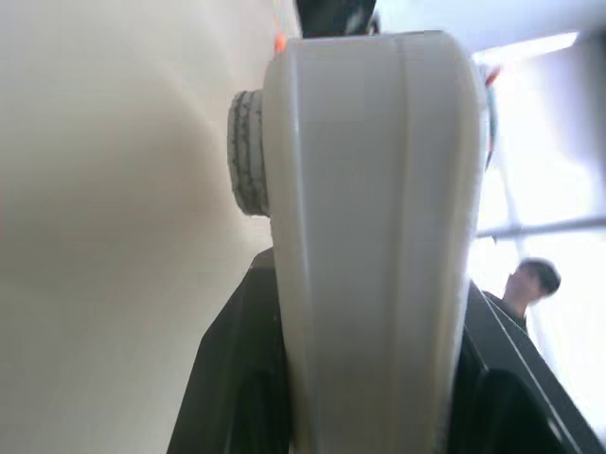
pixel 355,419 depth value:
60 mm
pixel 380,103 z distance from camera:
57 mm
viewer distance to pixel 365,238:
58 mm
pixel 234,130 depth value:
64 mm
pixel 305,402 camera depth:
60 mm
